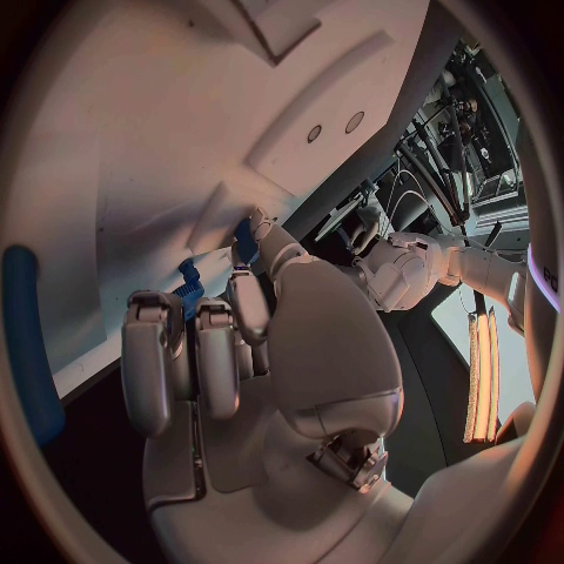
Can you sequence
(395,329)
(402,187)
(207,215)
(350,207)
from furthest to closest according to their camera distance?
(395,329)
(350,207)
(402,187)
(207,215)

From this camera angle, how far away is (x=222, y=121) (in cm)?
5.2

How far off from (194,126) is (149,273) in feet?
0.278

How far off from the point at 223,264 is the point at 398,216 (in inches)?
55.77

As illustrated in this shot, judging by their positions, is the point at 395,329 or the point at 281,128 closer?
the point at 281,128

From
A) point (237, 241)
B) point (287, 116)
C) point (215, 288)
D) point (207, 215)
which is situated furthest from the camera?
point (215, 288)

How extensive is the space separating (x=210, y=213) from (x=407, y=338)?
2577mm

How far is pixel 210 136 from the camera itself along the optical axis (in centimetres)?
5.5

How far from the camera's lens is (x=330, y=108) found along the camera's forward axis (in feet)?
0.237

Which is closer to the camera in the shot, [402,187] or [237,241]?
[237,241]

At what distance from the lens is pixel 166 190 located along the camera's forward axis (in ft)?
0.192

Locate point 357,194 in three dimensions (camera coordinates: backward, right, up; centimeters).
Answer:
(-130.8, 76.0, 66.7)

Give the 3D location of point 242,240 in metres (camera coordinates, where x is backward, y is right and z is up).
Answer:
(-0.124, -0.028, 0.027)

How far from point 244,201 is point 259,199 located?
17 millimetres

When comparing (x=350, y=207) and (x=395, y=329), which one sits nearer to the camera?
(x=350, y=207)

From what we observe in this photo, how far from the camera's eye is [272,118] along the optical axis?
0.066 meters

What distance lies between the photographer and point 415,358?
141.5 centimetres

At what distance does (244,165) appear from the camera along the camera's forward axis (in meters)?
0.085

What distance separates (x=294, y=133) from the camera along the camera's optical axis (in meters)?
0.076

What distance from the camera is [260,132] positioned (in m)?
0.071

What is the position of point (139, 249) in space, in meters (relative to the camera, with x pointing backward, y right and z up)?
(-0.068, -0.077, 0.014)

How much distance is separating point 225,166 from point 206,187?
0.046ft
